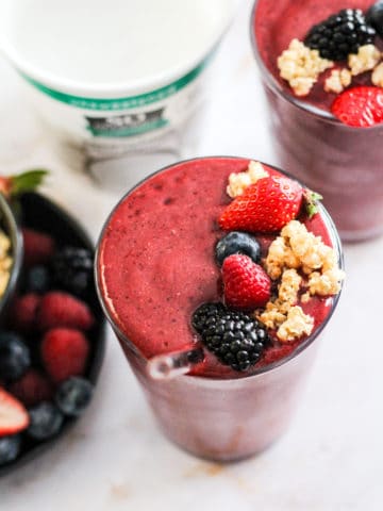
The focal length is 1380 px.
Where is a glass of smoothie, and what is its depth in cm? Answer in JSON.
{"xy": [183, 284], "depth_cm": 47.4}
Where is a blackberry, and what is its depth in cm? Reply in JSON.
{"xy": [231, 335], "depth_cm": 44.9}
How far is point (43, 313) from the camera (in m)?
0.57
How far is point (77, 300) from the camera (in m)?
0.57
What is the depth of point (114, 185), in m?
0.62
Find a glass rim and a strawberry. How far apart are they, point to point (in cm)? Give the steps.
Glass rim: pixel (268, 366), depth ≈ 45.7 cm
Strawberry: pixel (264, 205), depth ≈ 47.1 cm
Gap across the image ≈ 5.4 cm
Depth gap = 47.1 - 45.7 = 1.4 cm
Distance = √(gap across the image² + depth gap²) = √(5.4² + 1.4²) = 5.6 cm
